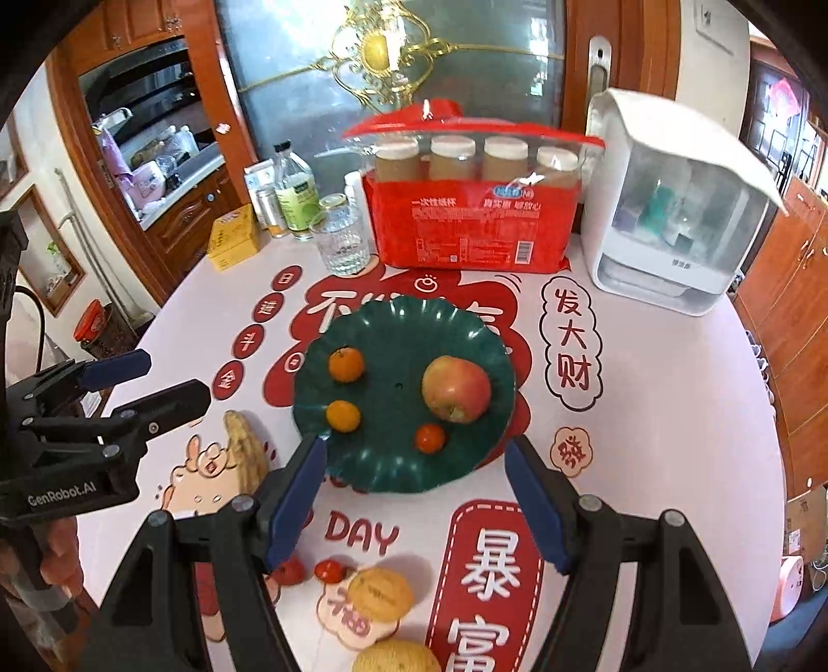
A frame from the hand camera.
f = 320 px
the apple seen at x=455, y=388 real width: 67 millimetres
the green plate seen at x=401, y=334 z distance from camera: 387 millimetres
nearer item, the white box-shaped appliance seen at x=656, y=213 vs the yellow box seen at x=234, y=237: the white box-shaped appliance
